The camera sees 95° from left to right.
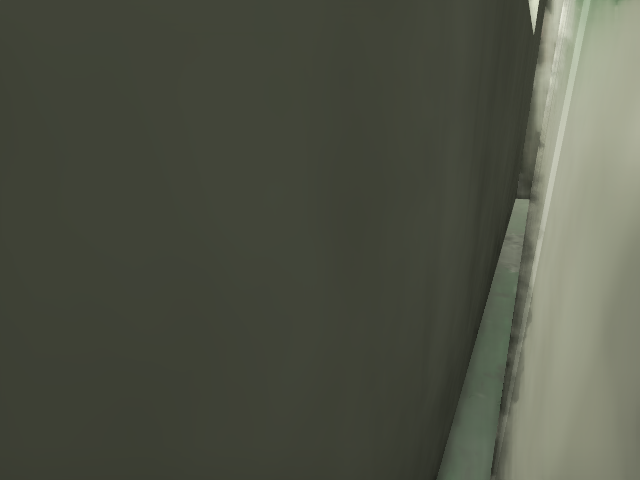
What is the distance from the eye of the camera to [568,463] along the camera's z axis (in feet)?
0.370

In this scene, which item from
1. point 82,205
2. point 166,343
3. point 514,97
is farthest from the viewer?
point 514,97

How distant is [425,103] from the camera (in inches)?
13.66

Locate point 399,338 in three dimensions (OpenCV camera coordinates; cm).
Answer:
(10.6, 13.1, 39.3)

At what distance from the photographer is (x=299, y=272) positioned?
19.0cm

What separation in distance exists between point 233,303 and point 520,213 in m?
3.742

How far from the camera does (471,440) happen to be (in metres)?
1.049

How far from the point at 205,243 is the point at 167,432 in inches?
3.26

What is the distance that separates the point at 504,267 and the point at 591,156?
231.6 centimetres

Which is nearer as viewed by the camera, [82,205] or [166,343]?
[82,205]

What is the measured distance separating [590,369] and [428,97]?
0.330m

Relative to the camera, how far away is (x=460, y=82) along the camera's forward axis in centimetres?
47.4

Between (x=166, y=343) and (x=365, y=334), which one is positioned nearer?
(x=166, y=343)

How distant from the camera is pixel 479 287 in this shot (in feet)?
4.137

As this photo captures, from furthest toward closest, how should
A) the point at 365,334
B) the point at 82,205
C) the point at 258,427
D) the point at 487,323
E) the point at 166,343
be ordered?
1. the point at 487,323
2. the point at 365,334
3. the point at 258,427
4. the point at 166,343
5. the point at 82,205

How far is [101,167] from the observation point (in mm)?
95

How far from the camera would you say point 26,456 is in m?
0.089

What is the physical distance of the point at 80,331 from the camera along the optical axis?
0.096 metres

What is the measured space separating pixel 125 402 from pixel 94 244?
6.1 cm

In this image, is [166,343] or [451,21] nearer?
[166,343]

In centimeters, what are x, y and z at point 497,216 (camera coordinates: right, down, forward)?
(93.0, -12.3, 155.0)

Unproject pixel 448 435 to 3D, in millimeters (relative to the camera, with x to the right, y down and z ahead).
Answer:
(462, 702, 1063)

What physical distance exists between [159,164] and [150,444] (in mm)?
113
